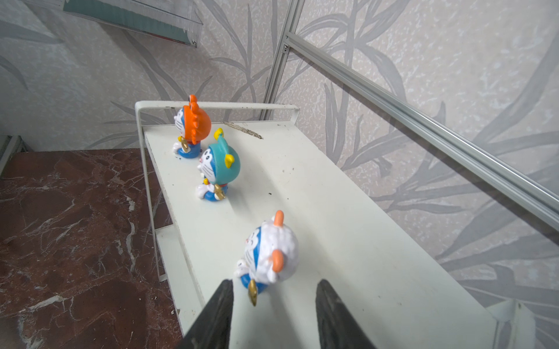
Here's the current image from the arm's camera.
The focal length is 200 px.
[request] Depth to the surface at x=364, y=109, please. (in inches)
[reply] 19.3in
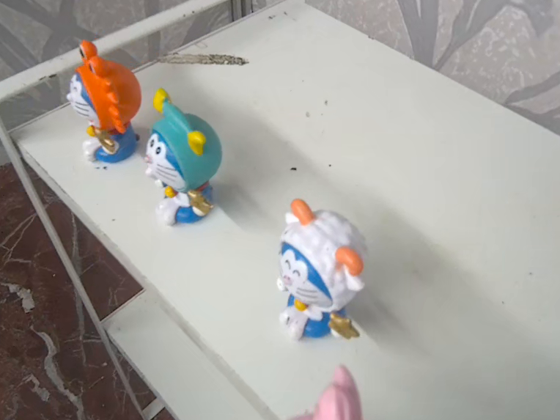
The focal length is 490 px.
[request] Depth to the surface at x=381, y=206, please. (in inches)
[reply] 8.6in
